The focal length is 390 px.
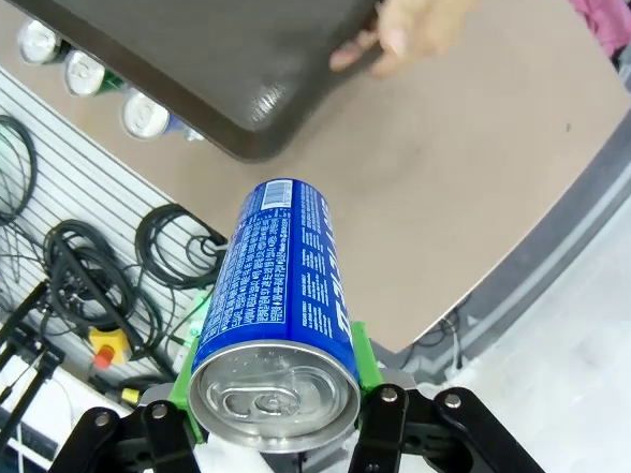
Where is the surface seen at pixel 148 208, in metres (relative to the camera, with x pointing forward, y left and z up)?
(0.671, 0.304, 0.052)

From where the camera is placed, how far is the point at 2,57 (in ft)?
1.34

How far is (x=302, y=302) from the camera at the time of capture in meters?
0.11

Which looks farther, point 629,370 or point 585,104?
point 629,370

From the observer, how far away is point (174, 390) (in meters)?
0.10

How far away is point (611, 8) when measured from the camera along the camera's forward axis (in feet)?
3.12

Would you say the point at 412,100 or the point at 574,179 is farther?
the point at 574,179

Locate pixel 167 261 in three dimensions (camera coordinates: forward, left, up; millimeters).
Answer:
(708, 280, -46)

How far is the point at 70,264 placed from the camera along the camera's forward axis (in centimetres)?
65.7

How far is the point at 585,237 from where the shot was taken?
1541 millimetres

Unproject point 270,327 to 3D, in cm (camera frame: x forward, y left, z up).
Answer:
(10.2, 1.2, -2.4)

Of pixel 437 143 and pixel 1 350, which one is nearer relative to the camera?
pixel 437 143

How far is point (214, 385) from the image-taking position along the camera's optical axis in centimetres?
10.6

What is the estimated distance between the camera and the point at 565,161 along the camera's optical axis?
0.51m

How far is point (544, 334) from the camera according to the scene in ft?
4.86

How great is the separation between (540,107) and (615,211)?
1489 millimetres

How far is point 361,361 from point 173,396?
0.06 m

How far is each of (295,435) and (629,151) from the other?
2053 mm

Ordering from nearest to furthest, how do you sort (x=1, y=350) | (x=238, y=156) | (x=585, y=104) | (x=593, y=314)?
(x=238, y=156) → (x=585, y=104) → (x=1, y=350) → (x=593, y=314)

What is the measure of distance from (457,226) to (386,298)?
154 mm

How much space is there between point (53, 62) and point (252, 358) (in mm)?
399

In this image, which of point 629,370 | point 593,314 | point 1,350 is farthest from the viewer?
point 593,314

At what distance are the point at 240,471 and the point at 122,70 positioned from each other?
0.51 metres
